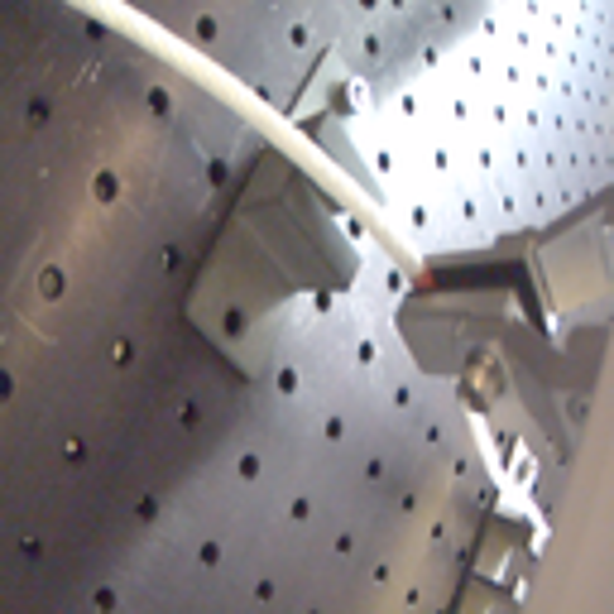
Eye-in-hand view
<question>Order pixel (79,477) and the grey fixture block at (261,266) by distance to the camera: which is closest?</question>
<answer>pixel (79,477)</answer>
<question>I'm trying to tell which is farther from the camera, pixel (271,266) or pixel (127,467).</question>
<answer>pixel (271,266)</answer>
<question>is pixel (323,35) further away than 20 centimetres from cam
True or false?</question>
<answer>false</answer>
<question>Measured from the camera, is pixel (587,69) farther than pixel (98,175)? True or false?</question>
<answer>true</answer>
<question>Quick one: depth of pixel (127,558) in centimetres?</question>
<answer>13.4 centimetres</answer>
